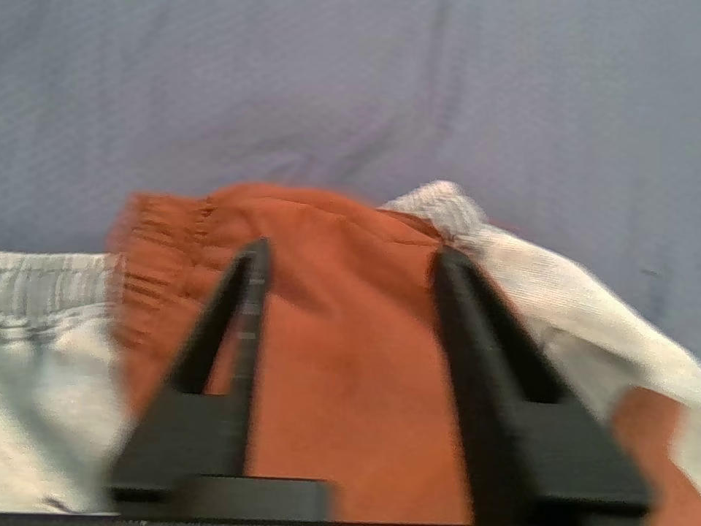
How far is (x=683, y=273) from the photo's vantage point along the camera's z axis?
1.051 feet

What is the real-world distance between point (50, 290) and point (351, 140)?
186 mm

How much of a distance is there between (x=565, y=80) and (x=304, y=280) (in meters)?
0.238

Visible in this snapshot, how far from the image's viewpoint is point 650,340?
10.26 inches

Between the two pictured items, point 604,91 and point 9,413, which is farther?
point 604,91

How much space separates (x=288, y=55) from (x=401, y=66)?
7.2 centimetres

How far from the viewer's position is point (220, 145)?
0.278 meters

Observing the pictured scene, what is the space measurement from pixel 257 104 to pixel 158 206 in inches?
3.55

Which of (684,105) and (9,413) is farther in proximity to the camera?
(684,105)

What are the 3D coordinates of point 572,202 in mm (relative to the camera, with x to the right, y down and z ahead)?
(141, -38, 315)

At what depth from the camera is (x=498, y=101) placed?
31.7cm

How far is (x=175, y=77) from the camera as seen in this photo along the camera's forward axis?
0.282m

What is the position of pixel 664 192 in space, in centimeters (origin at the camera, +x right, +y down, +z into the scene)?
(20.6, -4.6, 32.9)

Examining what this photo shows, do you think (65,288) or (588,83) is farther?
(588,83)

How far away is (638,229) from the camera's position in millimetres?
320

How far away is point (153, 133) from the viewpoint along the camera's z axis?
0.901 feet

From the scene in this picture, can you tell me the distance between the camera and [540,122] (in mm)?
320
